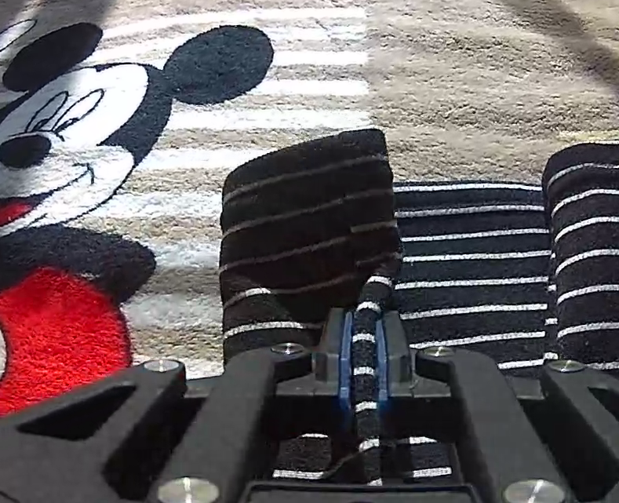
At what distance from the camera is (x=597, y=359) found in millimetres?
146

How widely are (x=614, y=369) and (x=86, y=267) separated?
173 mm

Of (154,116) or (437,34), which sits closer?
(154,116)

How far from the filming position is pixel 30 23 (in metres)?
0.33

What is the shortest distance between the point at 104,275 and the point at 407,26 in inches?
7.71

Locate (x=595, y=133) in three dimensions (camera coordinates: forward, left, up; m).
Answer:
(0.231, -0.125, 0.050)

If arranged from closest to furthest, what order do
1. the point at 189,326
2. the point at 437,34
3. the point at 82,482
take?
the point at 82,482 → the point at 189,326 → the point at 437,34

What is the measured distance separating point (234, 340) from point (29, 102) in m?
0.18

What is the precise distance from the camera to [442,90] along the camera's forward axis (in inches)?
9.81

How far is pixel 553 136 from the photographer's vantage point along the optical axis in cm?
23.0

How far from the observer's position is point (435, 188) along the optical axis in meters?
0.20

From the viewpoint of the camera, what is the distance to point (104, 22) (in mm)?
313

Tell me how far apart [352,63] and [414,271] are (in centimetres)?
12.7

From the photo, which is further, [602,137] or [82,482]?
[602,137]

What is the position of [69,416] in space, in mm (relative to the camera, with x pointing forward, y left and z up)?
(82, 37, -26)

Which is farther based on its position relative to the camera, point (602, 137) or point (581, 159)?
point (602, 137)

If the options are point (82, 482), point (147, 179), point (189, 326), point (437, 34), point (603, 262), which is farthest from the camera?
point (437, 34)

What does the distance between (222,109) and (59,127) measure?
7.8 cm

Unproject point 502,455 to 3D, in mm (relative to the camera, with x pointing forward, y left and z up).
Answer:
(68, -24, -26)

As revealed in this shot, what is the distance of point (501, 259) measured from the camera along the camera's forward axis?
183mm

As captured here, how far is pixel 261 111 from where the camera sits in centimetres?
24.4

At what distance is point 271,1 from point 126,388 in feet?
0.90

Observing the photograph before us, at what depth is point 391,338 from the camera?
0.12 m
